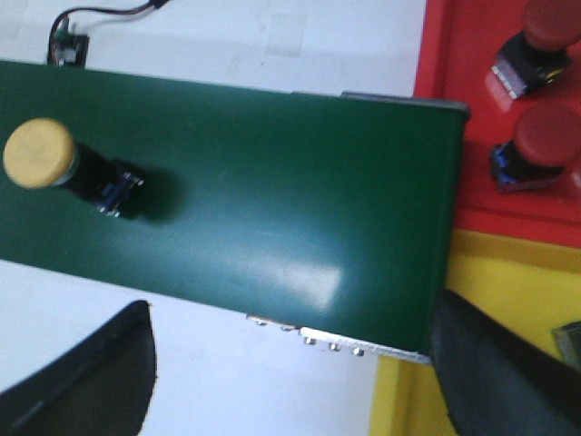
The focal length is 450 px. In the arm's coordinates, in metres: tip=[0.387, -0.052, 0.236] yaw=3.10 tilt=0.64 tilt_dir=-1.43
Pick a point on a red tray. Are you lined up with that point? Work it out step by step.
Red tray: pixel (465, 31)
Where the gripper would land if lowered straight down: (333, 331)
Gap right in the picture ≈ 0.113 m
Gap up in the picture ≈ 0.229 m
Picture right, in the arm's axes = (cos(yaw), sin(yaw)) = (cos(3.10), sin(3.10)) = (-0.999, 0.042)
Picture up, in the arm's axes = (-sin(yaw), cos(yaw)) = (-0.042, -0.999)
Move = gap right × picture right + gap up × picture up = 0.113 × (-0.999, 0.042) + 0.229 × (-0.042, -0.999) = (-0.123, -0.224) m
Target = tip + move = (0.387, -0.052) + (-0.123, -0.224) = (0.264, -0.276) m
Length of the move = √((-0.123)² + (-0.224)²) = 0.256 m
Lined up (within 0.02 m)? 0.256 ≥ 0.02, so no
